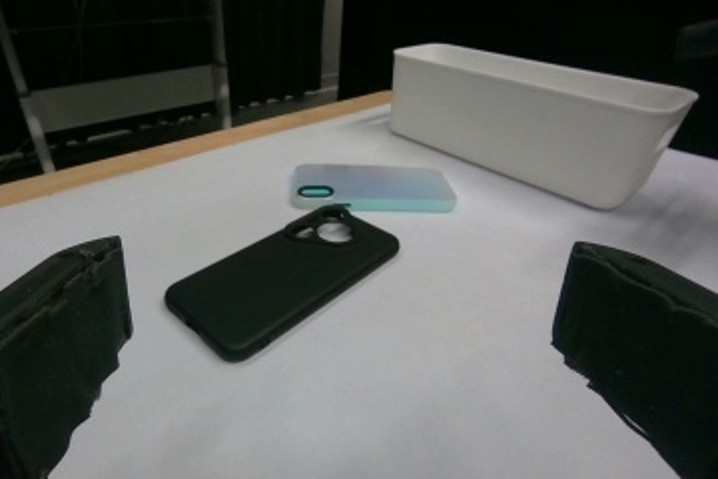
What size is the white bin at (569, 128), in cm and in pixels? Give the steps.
Physical size ~ 25.8 cm
Edge pixels: (394, 102), (661, 152)
Apparent size = sqrt((661 - 394)**2 + (152 - 102)**2) = 272 px
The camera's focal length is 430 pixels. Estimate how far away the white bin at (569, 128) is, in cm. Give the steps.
Depth = focal length * physical size / apparent size = 430 * 25.8 / 272 = 40.8 cm
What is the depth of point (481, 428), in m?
0.208
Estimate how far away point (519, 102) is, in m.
0.398
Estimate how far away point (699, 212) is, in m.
0.390
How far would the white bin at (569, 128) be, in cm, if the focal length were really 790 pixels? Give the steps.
Depth = focal length * physical size / apparent size = 790 * 25.8 / 272 = 74.9 cm
